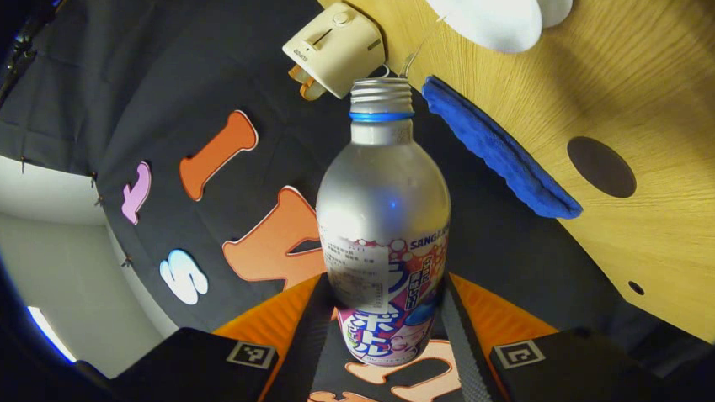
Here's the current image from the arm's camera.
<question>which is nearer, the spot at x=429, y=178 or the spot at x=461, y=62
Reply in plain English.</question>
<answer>Closer: the spot at x=429, y=178</answer>
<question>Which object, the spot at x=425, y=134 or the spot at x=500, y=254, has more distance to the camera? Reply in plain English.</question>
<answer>The spot at x=425, y=134 is further away.</answer>
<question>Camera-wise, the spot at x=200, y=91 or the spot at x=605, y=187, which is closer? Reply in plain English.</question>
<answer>the spot at x=605, y=187</answer>
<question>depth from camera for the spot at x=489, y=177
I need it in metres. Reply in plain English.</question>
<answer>It's roughly 0.510 m from the lens.</answer>
